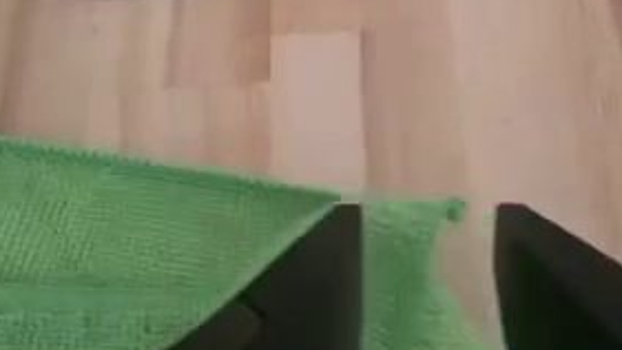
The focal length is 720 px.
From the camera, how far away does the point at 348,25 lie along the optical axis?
0.183 m

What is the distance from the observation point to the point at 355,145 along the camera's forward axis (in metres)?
0.173

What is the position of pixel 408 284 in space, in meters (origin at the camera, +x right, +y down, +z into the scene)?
(0.021, 0.023, 0.156)

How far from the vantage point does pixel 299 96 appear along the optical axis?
0.179 m

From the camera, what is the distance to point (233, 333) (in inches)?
2.68

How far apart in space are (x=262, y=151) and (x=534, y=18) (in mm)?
77

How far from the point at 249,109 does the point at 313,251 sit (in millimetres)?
96

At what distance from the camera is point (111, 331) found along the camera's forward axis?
162mm

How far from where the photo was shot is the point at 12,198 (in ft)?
0.573

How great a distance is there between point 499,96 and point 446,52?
0.018 meters

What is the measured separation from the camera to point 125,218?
17.1 cm

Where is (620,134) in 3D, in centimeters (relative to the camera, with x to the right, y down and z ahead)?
(7.5, -1.0, 16.7)

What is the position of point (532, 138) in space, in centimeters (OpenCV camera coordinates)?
(5.3, -0.9, 16.9)

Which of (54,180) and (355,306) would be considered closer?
(355,306)

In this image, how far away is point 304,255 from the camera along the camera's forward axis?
0.285 feet

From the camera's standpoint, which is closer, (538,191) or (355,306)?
(355,306)

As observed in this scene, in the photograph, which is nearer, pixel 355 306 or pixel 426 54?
pixel 355 306

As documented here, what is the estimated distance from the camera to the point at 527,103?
17.2cm

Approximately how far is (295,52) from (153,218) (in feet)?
0.175

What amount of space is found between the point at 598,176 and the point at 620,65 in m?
0.030
